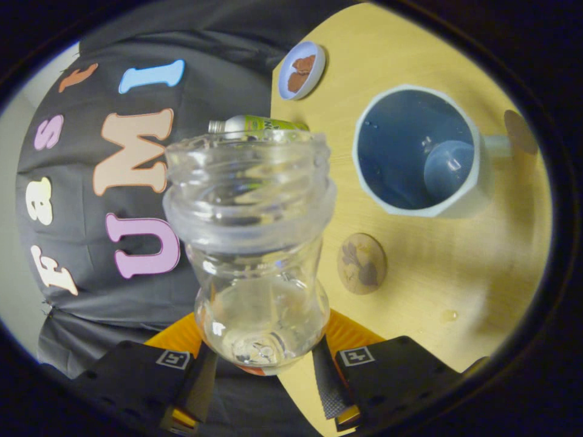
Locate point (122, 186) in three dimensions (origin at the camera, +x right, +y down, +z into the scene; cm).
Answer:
(-60.5, -14.7, 52.4)

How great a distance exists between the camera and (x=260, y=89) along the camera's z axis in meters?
0.617

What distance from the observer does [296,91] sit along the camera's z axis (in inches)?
13.73

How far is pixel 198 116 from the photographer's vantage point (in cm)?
57.6

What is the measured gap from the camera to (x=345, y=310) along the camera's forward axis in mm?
257

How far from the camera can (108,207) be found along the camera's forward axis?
51.1cm

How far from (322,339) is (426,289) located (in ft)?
0.443

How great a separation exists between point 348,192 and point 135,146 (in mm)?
728

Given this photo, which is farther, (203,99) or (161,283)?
(161,283)

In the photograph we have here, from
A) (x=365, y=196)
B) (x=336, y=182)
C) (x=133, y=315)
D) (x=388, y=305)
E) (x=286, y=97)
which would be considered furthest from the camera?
(x=133, y=315)

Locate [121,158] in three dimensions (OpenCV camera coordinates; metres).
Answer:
(-0.609, -0.270, 0.498)

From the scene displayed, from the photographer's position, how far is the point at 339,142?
0.280m

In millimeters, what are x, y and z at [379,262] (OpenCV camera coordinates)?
(106, 58, 215)

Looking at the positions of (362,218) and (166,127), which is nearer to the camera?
(362,218)

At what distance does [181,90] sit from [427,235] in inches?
34.25

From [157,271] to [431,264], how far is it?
83.0 cm

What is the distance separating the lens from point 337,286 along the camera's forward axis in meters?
0.279

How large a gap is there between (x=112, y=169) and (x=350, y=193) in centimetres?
78.8

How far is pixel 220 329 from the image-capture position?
0.079 metres

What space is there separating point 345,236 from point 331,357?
0.709 feet

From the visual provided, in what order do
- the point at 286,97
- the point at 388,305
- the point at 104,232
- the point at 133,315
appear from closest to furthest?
the point at 388,305 → the point at 286,97 → the point at 104,232 → the point at 133,315

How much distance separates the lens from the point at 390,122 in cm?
11.5

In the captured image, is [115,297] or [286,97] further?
[115,297]
